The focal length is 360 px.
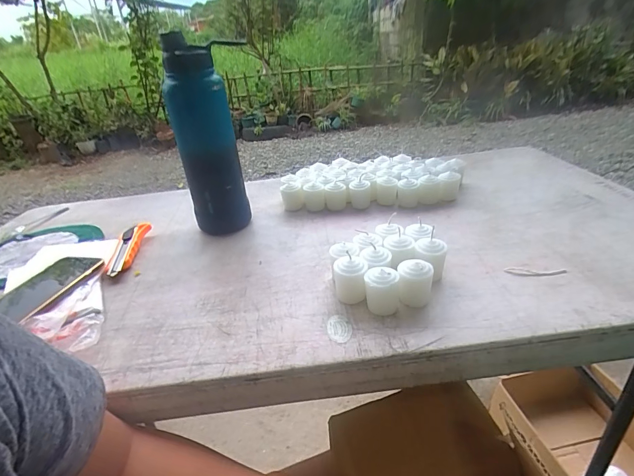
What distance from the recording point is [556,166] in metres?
0.762

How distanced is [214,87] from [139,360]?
366 mm

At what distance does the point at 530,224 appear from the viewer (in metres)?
0.552

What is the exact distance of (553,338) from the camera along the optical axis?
364 millimetres

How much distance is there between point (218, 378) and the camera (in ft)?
1.153

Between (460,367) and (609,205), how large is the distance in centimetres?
43.1

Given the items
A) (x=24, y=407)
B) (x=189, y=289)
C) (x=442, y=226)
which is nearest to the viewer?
(x=24, y=407)

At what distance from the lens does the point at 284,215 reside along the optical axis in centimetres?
65.8

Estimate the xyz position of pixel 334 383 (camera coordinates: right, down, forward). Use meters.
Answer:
(0.017, 0.145, 0.361)

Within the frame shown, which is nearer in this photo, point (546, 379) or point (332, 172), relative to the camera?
point (332, 172)

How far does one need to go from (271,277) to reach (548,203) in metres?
0.480

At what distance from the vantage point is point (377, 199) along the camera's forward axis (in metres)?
0.657

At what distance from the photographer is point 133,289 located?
0.489m

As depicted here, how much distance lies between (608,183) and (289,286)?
24.07 inches

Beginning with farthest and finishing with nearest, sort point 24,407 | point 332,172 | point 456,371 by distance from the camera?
point 332,172, point 456,371, point 24,407

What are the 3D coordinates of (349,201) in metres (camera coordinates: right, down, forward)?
(0.059, -0.067, 0.668)

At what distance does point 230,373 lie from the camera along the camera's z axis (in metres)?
0.355

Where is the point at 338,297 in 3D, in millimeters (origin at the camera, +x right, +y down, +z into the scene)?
(25, 70, 429)

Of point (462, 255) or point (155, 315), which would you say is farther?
point (462, 255)

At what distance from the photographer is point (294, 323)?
0.403 meters

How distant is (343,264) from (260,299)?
0.113 meters

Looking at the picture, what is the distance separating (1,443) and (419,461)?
1.218 feet

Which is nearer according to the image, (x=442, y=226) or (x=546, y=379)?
(x=442, y=226)
